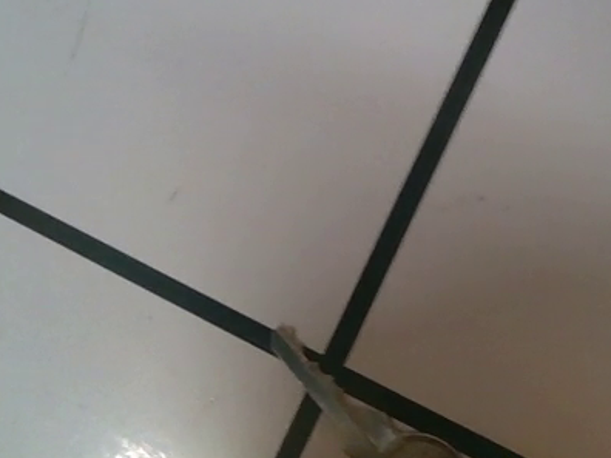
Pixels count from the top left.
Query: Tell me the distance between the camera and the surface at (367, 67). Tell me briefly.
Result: Depth: 0.100 m.
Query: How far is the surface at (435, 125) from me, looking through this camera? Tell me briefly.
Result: 0.097 m, roughly.
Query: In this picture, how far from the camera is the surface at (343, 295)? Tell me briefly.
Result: Looks like 0.100 m.
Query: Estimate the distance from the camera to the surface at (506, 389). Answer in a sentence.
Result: Its depth is about 0.092 m.
